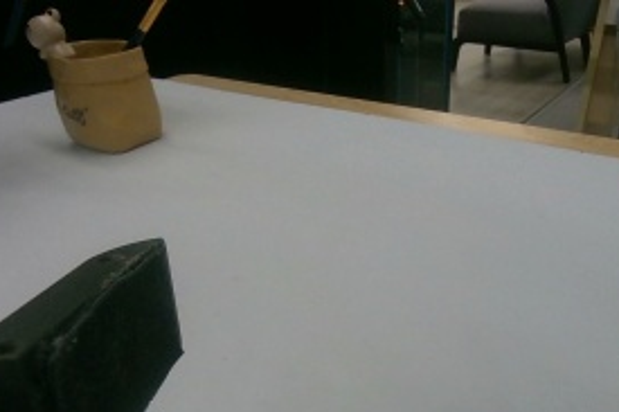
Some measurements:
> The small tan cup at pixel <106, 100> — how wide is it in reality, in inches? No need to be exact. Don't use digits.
Three inches
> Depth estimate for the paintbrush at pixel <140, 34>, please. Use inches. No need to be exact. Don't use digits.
Sixteen inches
